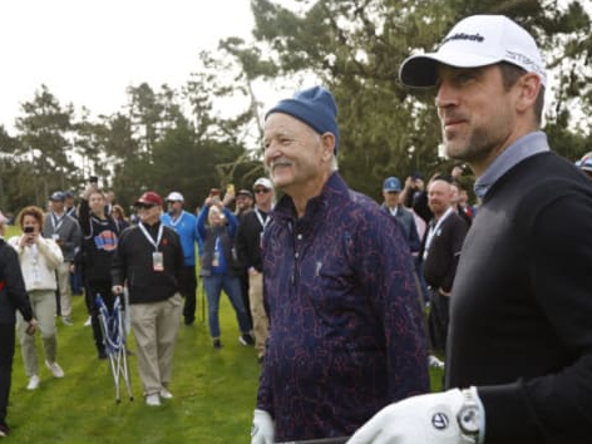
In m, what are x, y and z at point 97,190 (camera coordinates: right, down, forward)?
(-3.20, -0.52, 9.44)

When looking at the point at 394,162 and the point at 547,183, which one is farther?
the point at 394,162

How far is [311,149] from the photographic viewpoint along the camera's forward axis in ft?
9.27

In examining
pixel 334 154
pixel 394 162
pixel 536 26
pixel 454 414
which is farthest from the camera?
pixel 394 162

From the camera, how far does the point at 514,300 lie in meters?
1.40

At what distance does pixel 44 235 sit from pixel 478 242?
37.3 ft

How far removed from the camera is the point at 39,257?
798 centimetres

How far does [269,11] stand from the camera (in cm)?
2709

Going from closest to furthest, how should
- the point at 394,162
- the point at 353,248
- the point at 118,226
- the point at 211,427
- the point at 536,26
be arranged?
the point at 353,248, the point at 211,427, the point at 118,226, the point at 536,26, the point at 394,162

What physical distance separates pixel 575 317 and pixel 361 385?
135cm

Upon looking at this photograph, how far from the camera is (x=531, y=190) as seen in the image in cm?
143

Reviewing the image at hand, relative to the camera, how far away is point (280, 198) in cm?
302

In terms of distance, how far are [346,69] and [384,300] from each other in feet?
69.7

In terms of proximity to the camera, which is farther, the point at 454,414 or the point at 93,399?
the point at 93,399

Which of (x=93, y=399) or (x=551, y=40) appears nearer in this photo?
(x=93, y=399)

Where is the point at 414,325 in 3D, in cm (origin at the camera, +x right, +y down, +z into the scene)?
(48, 42, 243)

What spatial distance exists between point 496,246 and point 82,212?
340 inches

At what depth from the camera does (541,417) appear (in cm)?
127

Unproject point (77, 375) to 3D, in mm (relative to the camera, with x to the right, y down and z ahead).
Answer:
(-3238, 2273, 8619)

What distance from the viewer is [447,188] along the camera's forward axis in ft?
22.1

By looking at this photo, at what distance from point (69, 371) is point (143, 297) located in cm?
258

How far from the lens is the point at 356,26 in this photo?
24.3 metres

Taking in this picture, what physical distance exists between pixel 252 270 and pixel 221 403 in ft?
7.29
